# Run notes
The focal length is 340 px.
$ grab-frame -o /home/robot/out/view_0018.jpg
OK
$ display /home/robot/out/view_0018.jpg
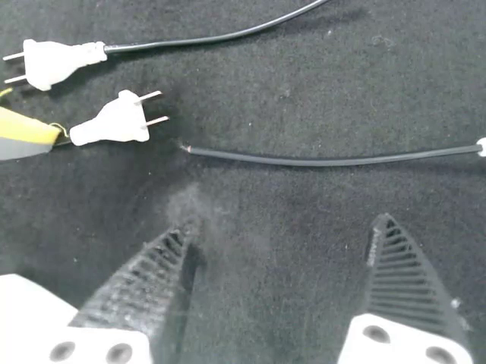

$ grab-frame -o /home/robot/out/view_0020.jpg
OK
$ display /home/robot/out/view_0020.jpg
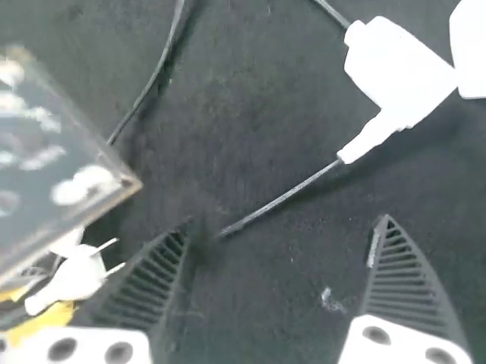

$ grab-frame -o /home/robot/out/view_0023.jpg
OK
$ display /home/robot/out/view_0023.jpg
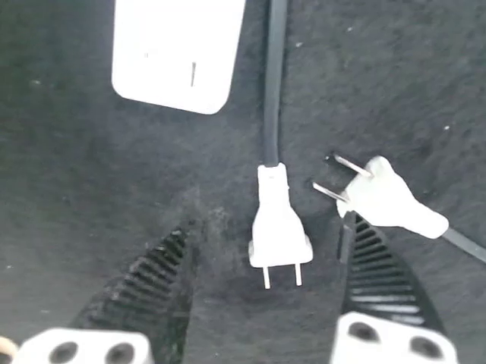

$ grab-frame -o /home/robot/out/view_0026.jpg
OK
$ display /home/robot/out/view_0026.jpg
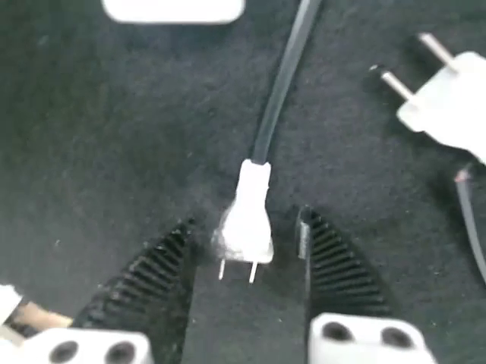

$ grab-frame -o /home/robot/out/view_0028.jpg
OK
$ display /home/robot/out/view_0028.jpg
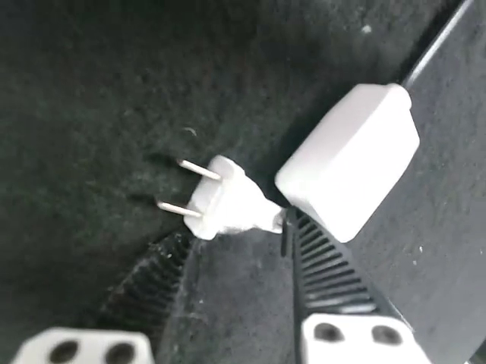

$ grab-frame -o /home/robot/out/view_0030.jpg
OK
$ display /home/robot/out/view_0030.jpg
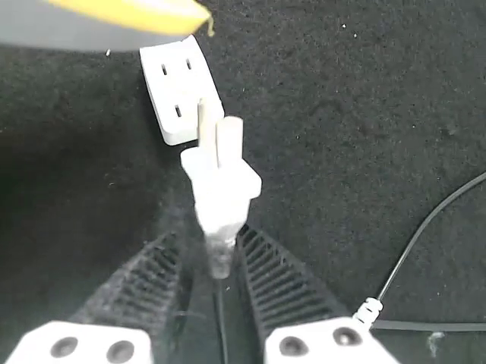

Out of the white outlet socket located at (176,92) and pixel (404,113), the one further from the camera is pixel (404,113).
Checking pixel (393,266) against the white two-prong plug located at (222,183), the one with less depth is the white two-prong plug located at (222,183).
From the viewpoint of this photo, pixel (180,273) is nine centimetres away.
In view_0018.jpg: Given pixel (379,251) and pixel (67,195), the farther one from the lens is pixel (67,195).
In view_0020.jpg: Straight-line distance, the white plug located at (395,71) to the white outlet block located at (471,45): five centimetres.
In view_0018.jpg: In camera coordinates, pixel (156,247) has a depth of eleven centimetres.
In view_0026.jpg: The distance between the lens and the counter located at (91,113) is twelve centimetres.
